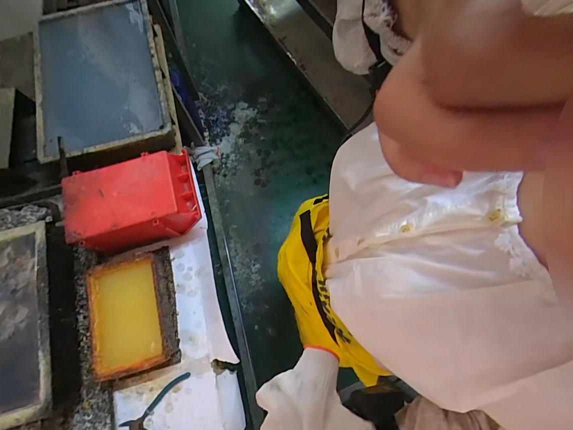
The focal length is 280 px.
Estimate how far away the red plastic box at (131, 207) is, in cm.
57.7
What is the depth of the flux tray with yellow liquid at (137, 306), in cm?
54.9
